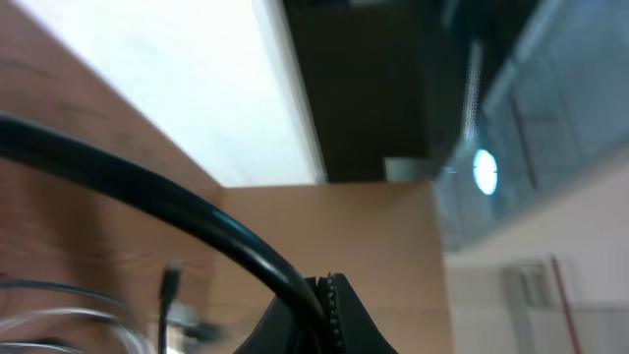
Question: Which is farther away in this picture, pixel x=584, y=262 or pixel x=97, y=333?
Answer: pixel x=584, y=262

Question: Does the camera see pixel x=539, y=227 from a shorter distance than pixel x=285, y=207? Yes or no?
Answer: No

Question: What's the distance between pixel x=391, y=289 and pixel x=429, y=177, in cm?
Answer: 41.0

